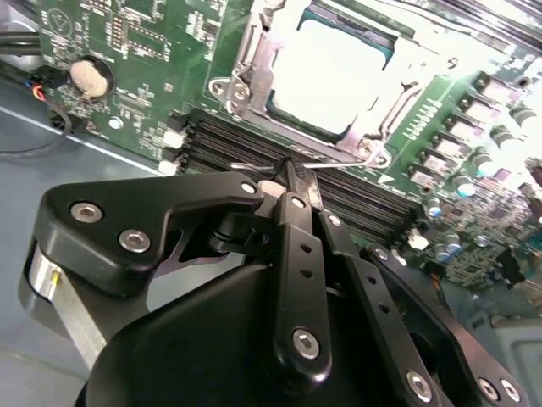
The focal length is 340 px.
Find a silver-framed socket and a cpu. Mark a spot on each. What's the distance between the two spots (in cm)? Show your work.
Silver-framed socket: at (246, 55), depth ≈ 15.5 cm
Cpu: at (330, 76), depth ≈ 15.2 cm
Gap in the image plane ≈ 4.0 cm
Depth gap = 15.5 - 15.2 = 0.3 cm
Total distance = √(gap in the image plane² + depth gap²) = √(4.0² + 0.3²) = 4.0 cm
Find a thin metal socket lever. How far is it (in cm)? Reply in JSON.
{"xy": [339, 164], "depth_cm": 18.4}
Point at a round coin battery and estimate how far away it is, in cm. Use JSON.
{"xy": [90, 76], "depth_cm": 17.6}
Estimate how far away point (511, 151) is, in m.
0.158
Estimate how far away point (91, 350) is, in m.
0.067
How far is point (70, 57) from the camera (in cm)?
17.9
